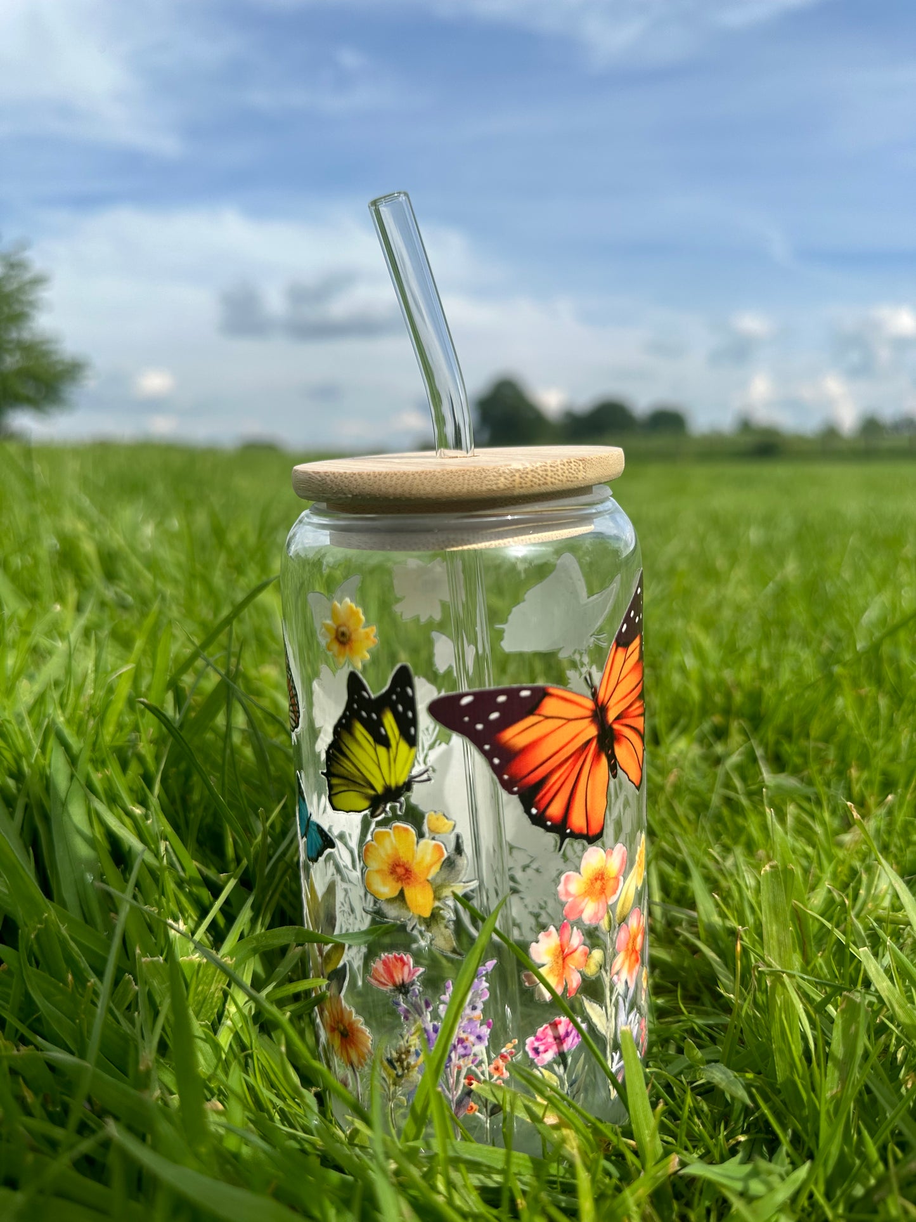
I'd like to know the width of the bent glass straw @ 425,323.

0.9 cm

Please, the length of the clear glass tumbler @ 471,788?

13.4 cm

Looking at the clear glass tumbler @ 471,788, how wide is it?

7.3 cm

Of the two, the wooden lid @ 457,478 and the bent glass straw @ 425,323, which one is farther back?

the bent glass straw

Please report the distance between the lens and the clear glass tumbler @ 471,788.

30.2 cm

